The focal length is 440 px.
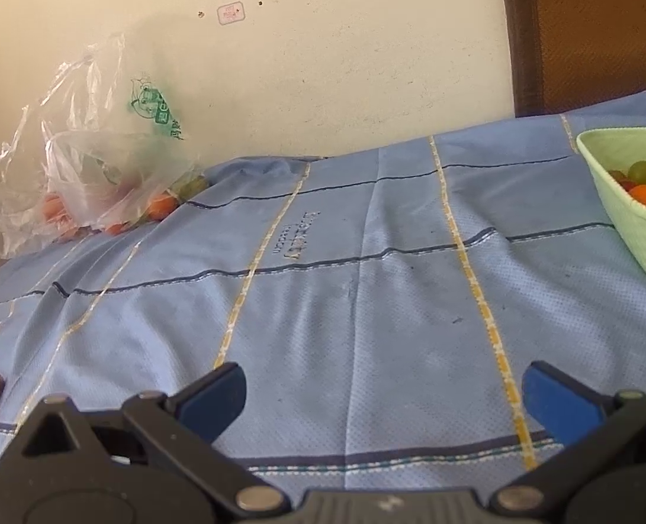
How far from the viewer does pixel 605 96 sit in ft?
1.415

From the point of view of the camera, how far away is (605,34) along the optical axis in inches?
15.35

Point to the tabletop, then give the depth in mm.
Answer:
(379, 272), 291 mm

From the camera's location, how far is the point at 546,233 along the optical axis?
28.1cm

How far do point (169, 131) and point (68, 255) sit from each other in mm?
203

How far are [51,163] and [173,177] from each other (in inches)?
6.42

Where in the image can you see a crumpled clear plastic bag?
(83, 154)

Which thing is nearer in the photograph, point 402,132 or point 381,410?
point 381,410

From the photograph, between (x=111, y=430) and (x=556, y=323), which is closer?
(x=111, y=430)

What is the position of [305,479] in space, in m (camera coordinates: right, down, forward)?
(-0.010, 0.093, 0.173)

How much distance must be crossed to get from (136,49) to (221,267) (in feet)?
1.142

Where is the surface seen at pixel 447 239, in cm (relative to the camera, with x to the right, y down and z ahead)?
(8.9, -1.6, 30.7)

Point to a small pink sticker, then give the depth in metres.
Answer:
(230, 13), 0.468 metres

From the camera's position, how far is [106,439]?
0.086 m

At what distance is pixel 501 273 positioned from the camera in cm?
25.4

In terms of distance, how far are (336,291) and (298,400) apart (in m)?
0.090

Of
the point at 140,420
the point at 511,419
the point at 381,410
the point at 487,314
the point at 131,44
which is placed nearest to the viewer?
the point at 140,420

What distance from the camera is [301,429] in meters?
0.198

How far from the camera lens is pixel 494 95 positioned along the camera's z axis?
1.571 feet

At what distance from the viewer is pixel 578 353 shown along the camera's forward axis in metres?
0.186
